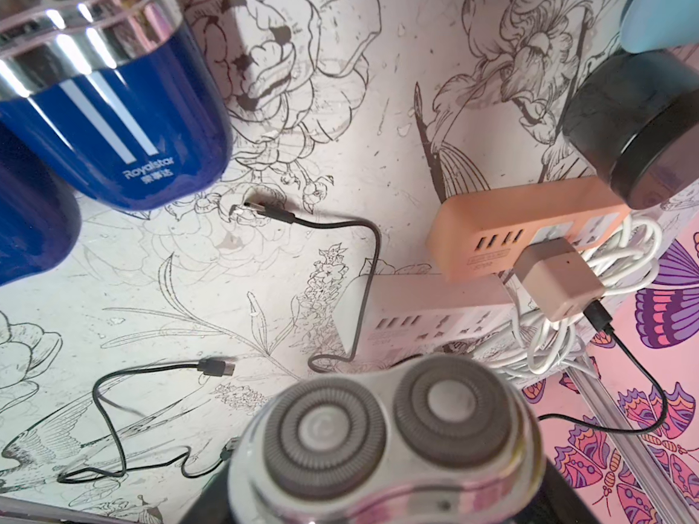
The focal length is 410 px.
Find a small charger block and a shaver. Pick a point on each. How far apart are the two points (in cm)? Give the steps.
Small charger block: at (558, 276), depth ≈ 27.0 cm
Shaver: at (383, 445), depth ≈ 6.6 cm
Difference across the image ≈ 11.2 cm
Depth difference = 27.0 - 6.6 = 20.4 cm
Straight-line distance = sqrt(difference across the image^2 + depth difference^2) = sqrt(11.2^2 + 20.4^2) = 23.3 cm
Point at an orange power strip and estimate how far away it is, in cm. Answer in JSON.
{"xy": [484, 231], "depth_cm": 24.9}
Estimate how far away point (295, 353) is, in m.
0.325
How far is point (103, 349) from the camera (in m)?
0.231
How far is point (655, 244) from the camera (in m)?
0.417
